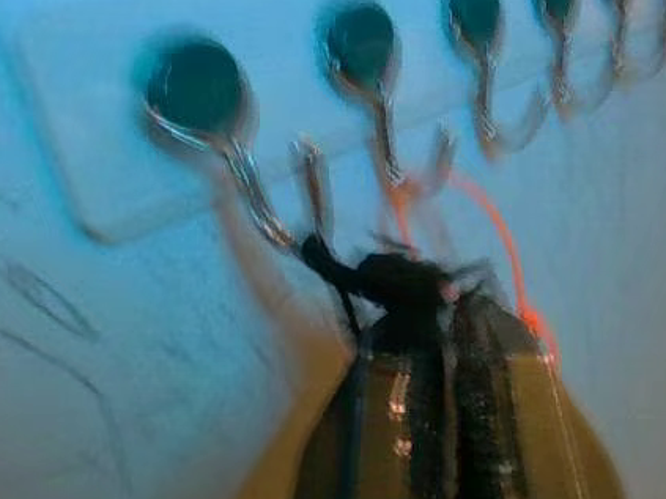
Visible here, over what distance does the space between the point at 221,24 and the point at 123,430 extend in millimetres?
76

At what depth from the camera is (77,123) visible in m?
0.104

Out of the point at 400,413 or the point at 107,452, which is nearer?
the point at 400,413

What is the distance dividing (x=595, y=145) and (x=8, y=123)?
0.180 metres

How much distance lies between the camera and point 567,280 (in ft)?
0.688

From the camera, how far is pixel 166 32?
4.41 inches

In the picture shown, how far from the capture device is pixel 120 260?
11.1 cm

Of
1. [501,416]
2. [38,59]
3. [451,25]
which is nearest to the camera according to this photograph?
[501,416]

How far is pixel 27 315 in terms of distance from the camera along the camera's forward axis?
10.4 cm

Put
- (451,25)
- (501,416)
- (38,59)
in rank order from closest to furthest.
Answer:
(501,416) → (38,59) → (451,25)

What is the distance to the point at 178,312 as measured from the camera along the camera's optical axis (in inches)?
4.71

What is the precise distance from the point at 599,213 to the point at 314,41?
0.435ft

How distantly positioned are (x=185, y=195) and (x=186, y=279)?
0.015 m

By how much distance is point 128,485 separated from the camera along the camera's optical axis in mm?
118

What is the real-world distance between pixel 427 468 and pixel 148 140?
0.072 metres

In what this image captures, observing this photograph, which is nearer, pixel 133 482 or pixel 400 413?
pixel 400 413

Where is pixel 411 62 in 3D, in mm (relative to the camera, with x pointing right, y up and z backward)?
(19, 45, -151)

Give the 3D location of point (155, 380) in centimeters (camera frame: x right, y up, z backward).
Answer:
(-3.2, -2.4, -11.9)

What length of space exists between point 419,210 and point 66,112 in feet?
0.280

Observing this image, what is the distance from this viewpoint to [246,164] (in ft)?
0.404

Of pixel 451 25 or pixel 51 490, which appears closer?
pixel 51 490

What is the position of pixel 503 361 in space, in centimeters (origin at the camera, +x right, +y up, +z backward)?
(2.2, -1.4, -8.2)

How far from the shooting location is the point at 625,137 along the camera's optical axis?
0.225 meters
